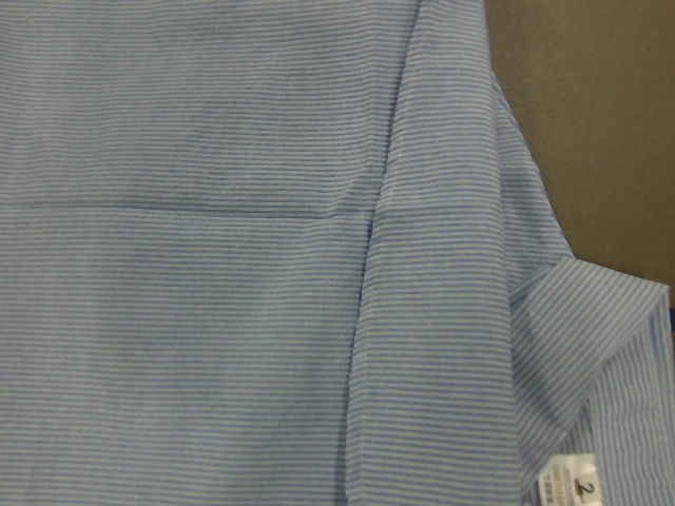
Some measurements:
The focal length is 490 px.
I'd like the distance from the camera to point (255, 240). Tell me briefly.
The depth of point (255, 240) is 9.1 inches.
Work out how far point (233, 112) is from the camera's viewpoint. Tell me briefly.
From the viewpoint of this photo, point (233, 112) is 9.6 inches away.
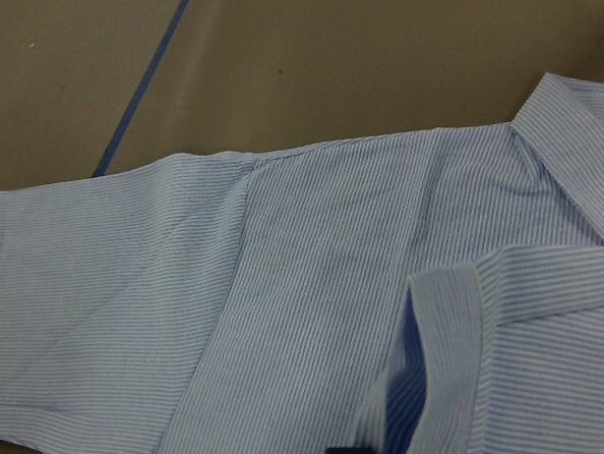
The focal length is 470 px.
I'd like the distance from the camera to point (91, 243). Tell me briefly.
The depth of point (91, 243) is 14.0 inches.
Work out how far point (165, 439) is from the camera's viewpoint. Tell me briefly.
From the viewpoint of this photo, point (165, 439) is 11.4 inches away.
